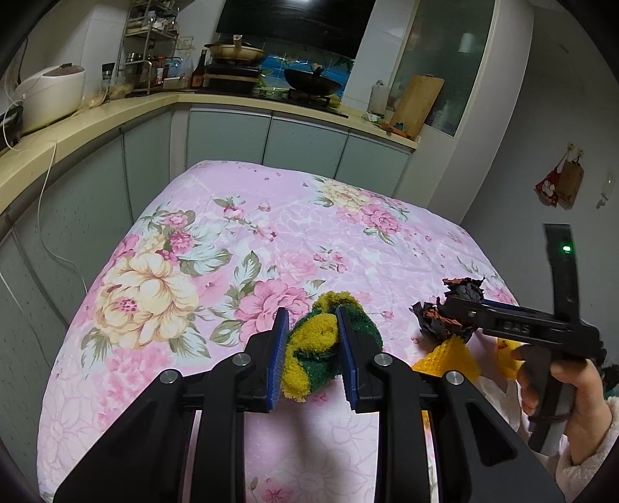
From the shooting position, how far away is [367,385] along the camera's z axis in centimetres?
6.5

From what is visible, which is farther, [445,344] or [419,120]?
[419,120]

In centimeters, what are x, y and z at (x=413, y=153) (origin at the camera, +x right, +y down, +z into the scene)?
(55.9, -55.3, 110.2)

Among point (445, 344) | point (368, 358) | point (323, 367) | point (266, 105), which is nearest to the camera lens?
point (368, 358)

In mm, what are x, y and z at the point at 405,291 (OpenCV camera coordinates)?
(121, 43, 281)

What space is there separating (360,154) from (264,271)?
40.56 inches

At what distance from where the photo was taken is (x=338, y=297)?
0.431 ft

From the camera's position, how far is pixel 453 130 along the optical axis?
2.718 ft

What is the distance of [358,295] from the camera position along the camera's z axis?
255 mm

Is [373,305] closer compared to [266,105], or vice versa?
[373,305]

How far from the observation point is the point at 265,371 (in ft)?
0.231

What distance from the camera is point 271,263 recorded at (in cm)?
25.4

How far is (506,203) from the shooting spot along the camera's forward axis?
1652 millimetres

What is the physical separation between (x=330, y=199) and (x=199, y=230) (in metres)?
0.230

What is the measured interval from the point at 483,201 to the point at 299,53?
2154 mm

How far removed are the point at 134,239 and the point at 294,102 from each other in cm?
103.8

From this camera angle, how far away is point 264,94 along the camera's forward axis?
1.019 metres
